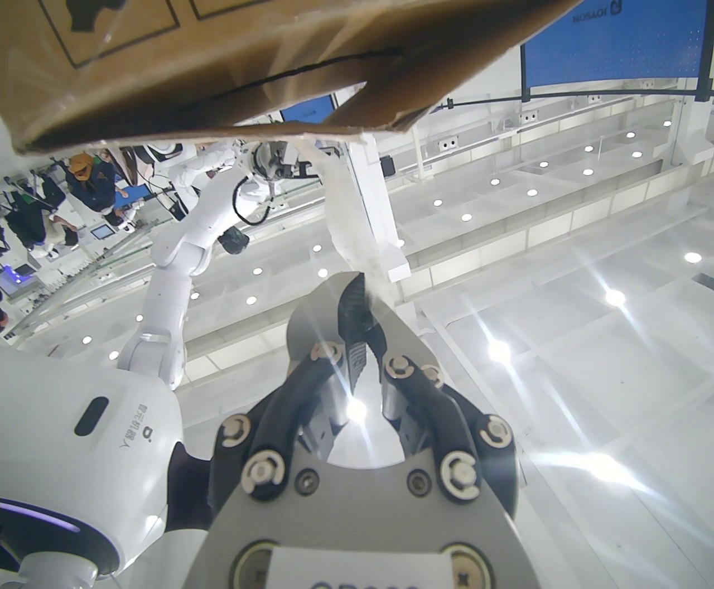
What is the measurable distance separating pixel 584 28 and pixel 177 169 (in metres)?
2.900

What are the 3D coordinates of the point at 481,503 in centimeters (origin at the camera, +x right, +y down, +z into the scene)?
(2.5, 4.5, 5.5)

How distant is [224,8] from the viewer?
0.073 metres

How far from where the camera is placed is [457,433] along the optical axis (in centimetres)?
6.8

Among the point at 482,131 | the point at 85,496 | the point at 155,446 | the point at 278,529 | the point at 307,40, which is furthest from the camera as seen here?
the point at 482,131

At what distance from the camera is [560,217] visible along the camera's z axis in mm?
5195

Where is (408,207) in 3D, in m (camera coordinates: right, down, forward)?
(1.053, -2.065, 6.338)

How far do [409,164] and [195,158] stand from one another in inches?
202.52

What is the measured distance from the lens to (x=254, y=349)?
5.792 metres

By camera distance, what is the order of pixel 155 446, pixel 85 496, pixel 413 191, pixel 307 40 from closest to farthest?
pixel 307 40 → pixel 85 496 → pixel 155 446 → pixel 413 191

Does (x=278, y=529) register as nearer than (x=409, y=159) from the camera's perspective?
Yes

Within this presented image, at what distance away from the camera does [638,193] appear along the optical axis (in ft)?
15.851

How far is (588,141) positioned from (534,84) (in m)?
5.107

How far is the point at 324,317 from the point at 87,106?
0.338 feet

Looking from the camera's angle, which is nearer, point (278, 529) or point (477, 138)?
point (278, 529)

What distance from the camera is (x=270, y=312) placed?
590.5 centimetres

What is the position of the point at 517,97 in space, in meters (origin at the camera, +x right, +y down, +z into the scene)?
(1.369, -1.761, 2.263)

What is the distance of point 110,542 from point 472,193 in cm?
710.8

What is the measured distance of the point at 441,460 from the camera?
0.063m

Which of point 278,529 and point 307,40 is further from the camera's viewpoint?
point 307,40

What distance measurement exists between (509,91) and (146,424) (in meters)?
3.381

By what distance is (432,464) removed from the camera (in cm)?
6.3

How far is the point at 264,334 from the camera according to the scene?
5.698 m
